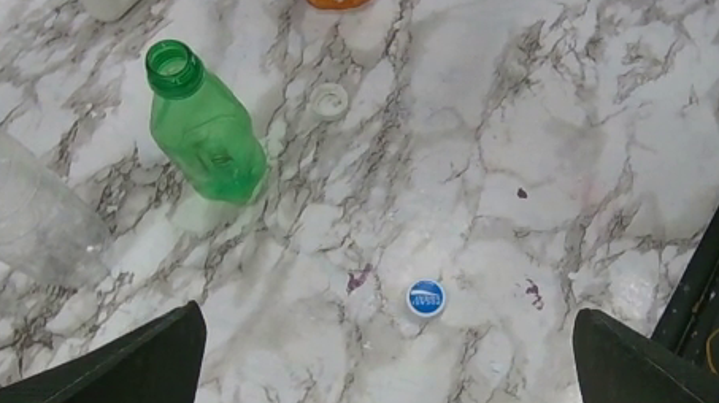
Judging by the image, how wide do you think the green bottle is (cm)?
5.7 cm
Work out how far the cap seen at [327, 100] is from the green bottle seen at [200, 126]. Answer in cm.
15.6 cm
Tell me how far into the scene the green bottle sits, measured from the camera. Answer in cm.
38.0 cm
